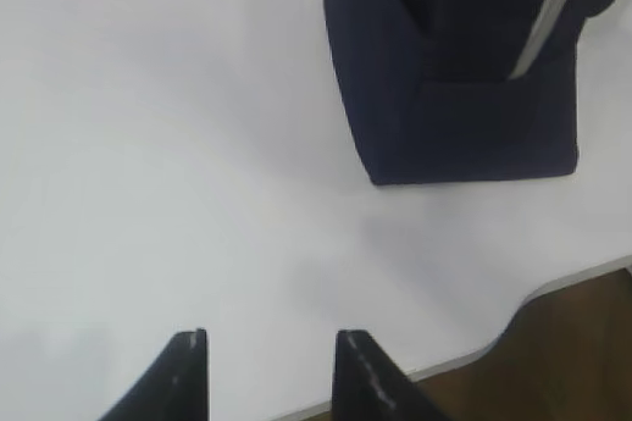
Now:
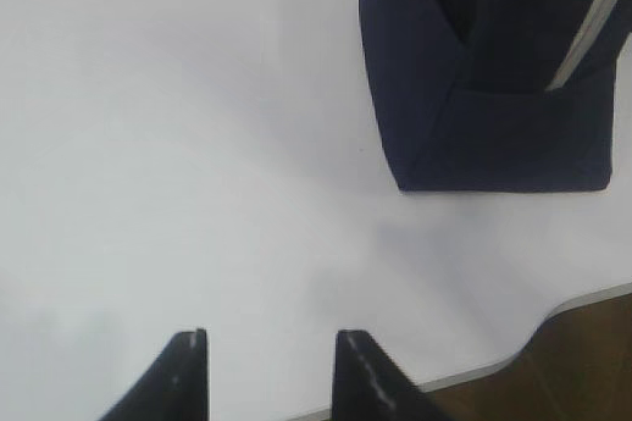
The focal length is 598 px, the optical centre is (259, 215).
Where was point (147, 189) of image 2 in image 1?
[121, 198]
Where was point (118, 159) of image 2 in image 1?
[91, 168]
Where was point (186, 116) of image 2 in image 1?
[157, 122]
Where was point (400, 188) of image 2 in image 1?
[374, 183]
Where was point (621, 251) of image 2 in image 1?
[592, 233]
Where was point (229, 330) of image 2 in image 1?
[213, 334]
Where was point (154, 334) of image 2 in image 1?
[136, 343]
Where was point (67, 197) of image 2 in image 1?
[40, 209]
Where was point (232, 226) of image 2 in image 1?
[209, 230]
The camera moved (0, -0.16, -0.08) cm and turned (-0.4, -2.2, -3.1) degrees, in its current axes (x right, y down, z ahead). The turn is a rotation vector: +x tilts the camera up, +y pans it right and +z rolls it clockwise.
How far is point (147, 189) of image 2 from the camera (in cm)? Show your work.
In image 1: (121, 198)
Lens distortion: small
Corrected for the turn = (121, 198) rotated by (0.4, 2.2, 3.1) degrees = (146, 187)
Disparity in y = 187 − 189 = -2 px, too small to triangulate
Depth ≈ 44.5 cm
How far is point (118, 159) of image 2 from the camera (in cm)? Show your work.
In image 1: (91, 168)
Lens distortion: small
Corrected for the turn = (91, 168) rotated by (0.4, 2.2, 3.1) degrees = (118, 156)
Disparity in y = 156 − 159 = -3 px, too small to triangulate
Depth ≈ 46.5 cm
